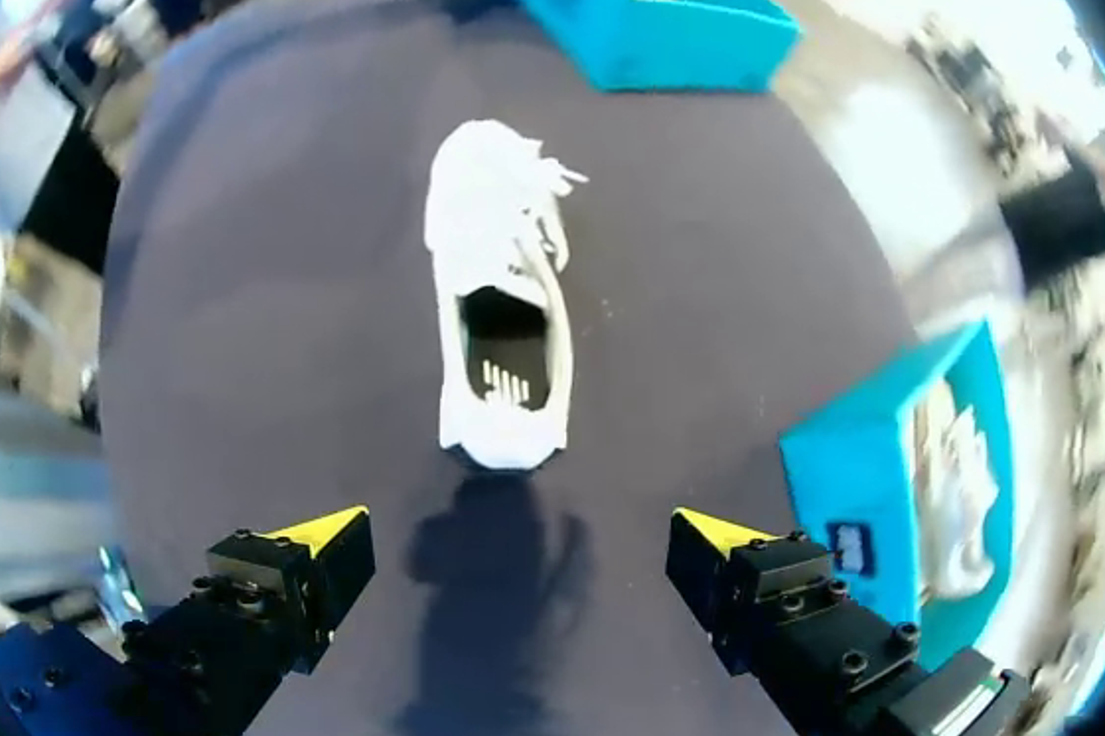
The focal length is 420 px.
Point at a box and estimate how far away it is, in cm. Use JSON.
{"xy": [871, 474], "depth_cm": 21.6}
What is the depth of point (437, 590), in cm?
27.6
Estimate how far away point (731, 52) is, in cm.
36.0
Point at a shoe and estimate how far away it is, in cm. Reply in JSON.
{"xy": [500, 285], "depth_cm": 22.8}
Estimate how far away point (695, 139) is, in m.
0.401
